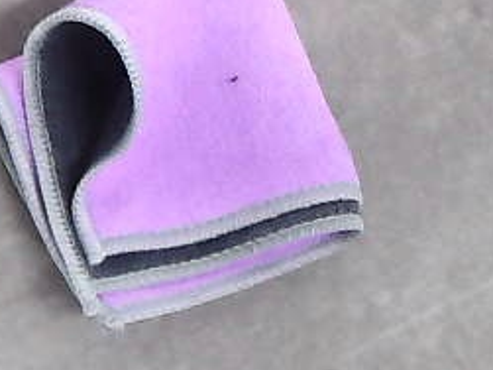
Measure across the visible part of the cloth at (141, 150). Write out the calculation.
Real span: about 12.2 cm
Endpoints: (26, 203), (313, 73)
Span in the image = sqrt((313 - 26)^2 + (203 - 73)^2) = 315 px
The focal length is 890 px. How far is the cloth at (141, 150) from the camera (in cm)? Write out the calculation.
Depth = focal length * real span / span in the image = 890 * 12.2 / 315 = 34.5 cm
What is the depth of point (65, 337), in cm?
32.2
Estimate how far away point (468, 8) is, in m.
0.415
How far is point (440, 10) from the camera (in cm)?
41.0
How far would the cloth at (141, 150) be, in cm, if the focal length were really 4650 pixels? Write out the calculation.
Depth = focal length * real span / span in the image = 4650 * 12.2 / 315 = 180.1 cm
